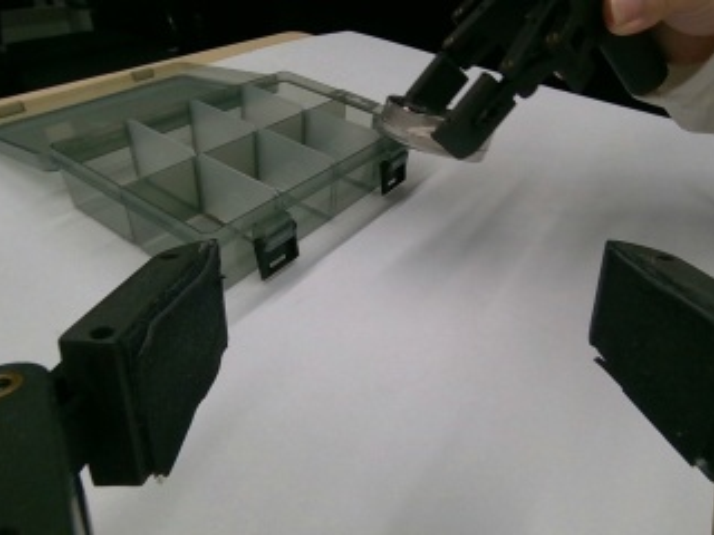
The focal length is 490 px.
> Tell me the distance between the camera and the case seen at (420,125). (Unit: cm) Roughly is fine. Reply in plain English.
Around 25 cm.
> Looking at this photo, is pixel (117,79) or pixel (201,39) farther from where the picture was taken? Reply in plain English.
I think pixel (201,39).
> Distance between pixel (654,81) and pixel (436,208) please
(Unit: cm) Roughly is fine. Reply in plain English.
Somewhere around 15 cm.
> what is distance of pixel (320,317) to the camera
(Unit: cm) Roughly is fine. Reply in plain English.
Roughly 25 cm.
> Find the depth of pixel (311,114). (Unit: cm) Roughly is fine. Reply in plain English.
I'd estimate 34 cm.
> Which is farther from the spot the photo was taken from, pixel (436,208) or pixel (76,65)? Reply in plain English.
Farther: pixel (76,65)
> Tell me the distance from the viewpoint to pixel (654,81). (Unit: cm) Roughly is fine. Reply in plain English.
26 cm from the camera.
